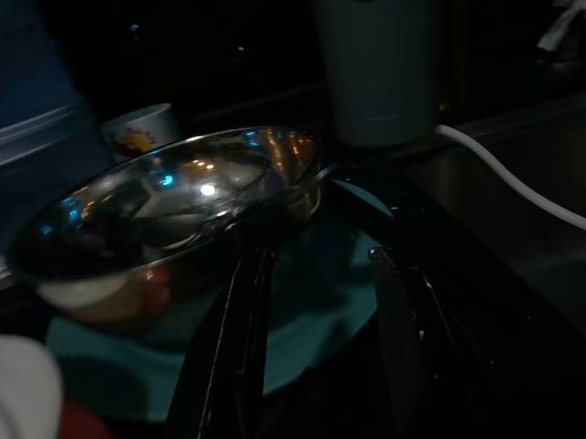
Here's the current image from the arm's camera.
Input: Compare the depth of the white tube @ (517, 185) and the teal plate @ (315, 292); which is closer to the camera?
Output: The teal plate is nearer the lens.
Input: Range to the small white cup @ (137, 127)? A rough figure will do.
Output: That's 43 cm.
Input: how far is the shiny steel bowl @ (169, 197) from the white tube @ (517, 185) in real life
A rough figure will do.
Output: Approximately 38 cm.
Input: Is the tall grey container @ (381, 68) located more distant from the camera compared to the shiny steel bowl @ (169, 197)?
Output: yes
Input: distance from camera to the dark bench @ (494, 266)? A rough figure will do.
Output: About 21 cm.
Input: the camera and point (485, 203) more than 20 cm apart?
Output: yes
